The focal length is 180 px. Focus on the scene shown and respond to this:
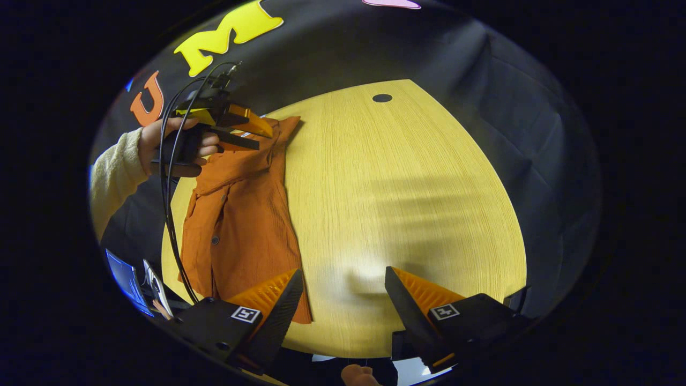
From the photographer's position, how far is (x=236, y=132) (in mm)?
562

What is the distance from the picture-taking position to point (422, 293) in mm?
91

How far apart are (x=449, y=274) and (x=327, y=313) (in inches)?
7.42

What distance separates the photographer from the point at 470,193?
22.3 cm

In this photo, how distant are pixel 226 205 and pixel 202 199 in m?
0.17

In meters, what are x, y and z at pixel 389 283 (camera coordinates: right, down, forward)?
(0.041, 0.090, 0.135)

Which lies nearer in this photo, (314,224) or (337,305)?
(337,305)

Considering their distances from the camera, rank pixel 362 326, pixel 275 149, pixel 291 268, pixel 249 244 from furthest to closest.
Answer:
pixel 275 149 → pixel 249 244 → pixel 291 268 → pixel 362 326

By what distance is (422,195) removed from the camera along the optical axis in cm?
25.0

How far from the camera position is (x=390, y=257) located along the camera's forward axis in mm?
220

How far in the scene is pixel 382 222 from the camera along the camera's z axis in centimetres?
24.9

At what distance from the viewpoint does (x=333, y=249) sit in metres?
0.25

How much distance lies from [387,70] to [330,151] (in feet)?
1.33

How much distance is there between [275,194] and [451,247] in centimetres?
32.3

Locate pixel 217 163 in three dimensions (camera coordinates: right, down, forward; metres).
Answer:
(-0.425, -0.129, 0.449)

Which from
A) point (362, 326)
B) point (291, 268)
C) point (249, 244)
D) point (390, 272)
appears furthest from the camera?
point (249, 244)

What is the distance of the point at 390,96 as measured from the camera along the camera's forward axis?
0.41 meters

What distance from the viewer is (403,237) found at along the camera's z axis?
0.749ft

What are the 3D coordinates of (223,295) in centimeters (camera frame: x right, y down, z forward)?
(-25.7, 23.6, 23.6)

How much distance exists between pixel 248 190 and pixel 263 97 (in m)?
0.39

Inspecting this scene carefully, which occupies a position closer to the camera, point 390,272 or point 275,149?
point 390,272

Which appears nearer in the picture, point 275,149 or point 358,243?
point 358,243

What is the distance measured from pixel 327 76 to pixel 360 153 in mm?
365
